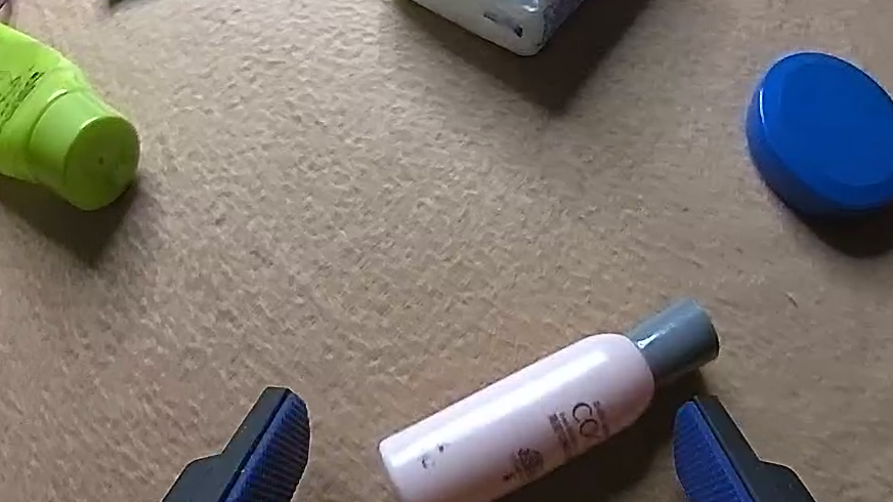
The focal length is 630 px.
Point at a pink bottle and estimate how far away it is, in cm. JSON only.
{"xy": [508, 434], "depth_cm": 11.3}
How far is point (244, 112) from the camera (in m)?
0.163
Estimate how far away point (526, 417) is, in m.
0.114
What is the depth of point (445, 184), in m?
0.154
